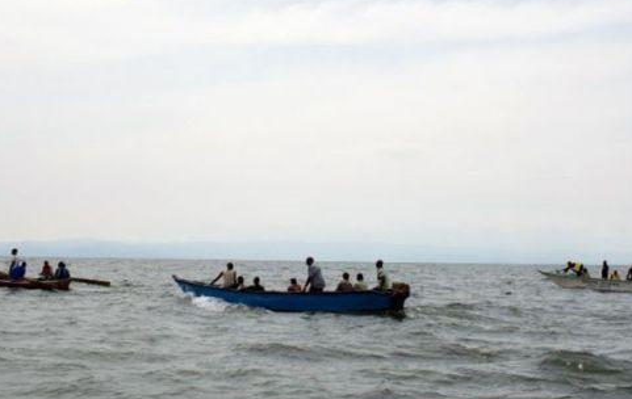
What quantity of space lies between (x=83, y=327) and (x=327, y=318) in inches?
339

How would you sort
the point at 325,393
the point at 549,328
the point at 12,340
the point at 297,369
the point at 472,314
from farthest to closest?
1. the point at 472,314
2. the point at 549,328
3. the point at 12,340
4. the point at 297,369
5. the point at 325,393

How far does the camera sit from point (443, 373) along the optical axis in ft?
59.7

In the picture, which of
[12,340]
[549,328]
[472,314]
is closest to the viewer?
[12,340]

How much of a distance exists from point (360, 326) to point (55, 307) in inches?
542

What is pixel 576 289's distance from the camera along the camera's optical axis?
183ft

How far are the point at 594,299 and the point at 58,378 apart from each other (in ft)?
120

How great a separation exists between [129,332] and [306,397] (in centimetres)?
1099

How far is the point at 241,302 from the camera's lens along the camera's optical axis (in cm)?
3206

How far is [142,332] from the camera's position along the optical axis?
24.6m

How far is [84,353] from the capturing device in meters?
19.8

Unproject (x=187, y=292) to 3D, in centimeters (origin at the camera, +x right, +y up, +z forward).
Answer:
(-606, -436, 3728)

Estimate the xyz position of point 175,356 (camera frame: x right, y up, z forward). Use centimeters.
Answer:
(-349, -390, 1972)

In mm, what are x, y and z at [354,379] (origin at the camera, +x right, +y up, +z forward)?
(819, -3886, 17092)

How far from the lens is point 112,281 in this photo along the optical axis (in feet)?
210

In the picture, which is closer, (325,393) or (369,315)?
(325,393)

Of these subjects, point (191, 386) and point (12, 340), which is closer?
point (191, 386)

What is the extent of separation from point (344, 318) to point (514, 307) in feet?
45.4

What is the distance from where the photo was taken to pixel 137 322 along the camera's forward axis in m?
28.1

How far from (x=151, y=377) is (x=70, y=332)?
8478 mm

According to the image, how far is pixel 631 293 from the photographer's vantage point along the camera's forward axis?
50561 mm

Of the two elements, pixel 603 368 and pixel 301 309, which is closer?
pixel 603 368

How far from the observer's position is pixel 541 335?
26.1 metres
